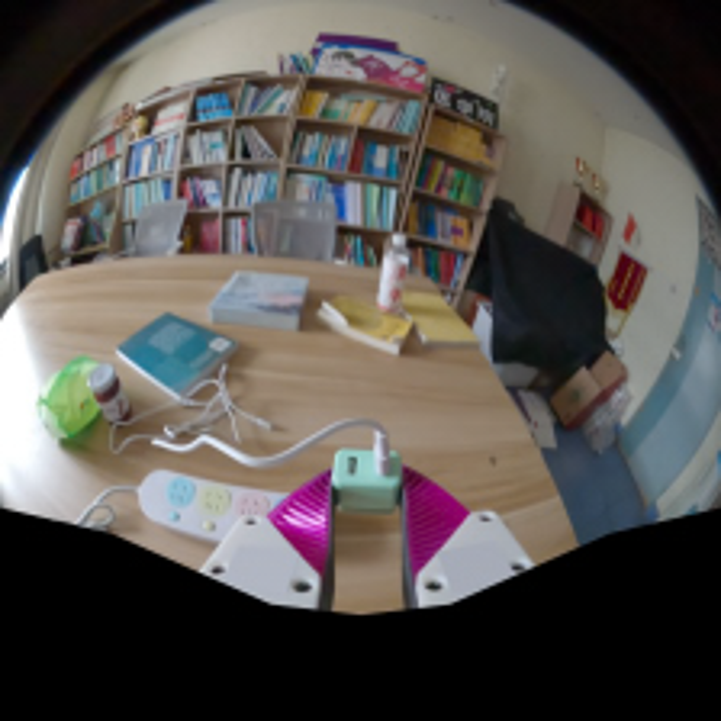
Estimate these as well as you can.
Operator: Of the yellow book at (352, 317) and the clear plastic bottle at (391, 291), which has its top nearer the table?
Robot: yellow book
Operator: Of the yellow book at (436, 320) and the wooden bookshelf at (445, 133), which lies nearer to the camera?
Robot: yellow book
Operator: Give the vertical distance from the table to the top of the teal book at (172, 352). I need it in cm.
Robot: 2.0
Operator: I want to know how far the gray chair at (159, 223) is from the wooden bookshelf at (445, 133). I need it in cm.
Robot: 208.3
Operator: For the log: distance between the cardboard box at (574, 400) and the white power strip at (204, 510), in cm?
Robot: 207.9
